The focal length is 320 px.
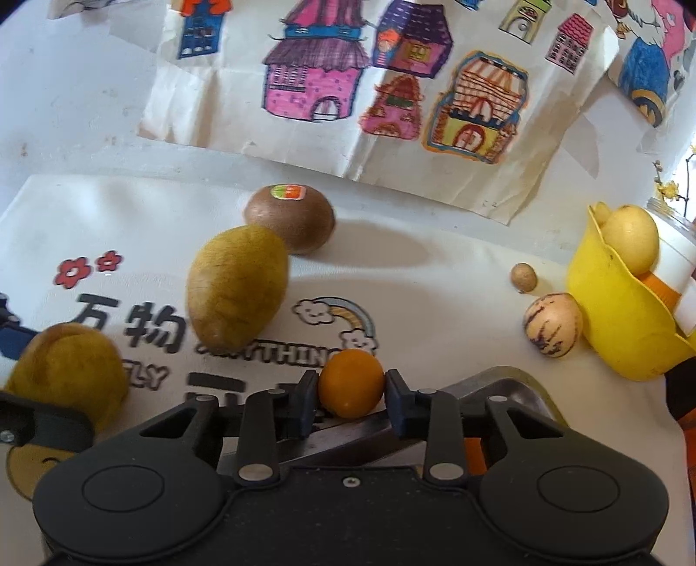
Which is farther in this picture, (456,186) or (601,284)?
(456,186)

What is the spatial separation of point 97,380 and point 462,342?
0.731ft

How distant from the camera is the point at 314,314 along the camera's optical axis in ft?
0.682

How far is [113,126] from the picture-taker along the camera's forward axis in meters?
0.213

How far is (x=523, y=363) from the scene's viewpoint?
228 mm

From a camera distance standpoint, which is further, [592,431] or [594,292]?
[594,292]

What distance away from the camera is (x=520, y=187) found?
28.7 centimetres

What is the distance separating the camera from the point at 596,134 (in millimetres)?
236

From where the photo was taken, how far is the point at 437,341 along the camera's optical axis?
22.0cm

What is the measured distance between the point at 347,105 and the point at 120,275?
21.0 cm

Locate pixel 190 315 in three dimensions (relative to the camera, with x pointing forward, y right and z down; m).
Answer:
(0.150, -0.081, 0.008)

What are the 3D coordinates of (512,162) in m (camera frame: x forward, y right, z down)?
(0.264, 0.154, -0.131)

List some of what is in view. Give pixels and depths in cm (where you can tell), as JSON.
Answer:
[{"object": "small orange fruit", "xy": [351, 383], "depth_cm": 13.4}, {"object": "metal tray", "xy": [513, 392]}]

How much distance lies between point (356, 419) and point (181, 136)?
24.4 centimetres

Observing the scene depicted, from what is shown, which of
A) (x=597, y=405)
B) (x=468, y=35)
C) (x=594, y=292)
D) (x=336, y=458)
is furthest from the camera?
(x=594, y=292)

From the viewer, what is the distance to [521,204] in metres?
0.303

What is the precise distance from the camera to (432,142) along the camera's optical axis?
0.816 ft

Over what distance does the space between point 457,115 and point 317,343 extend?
8.43 inches
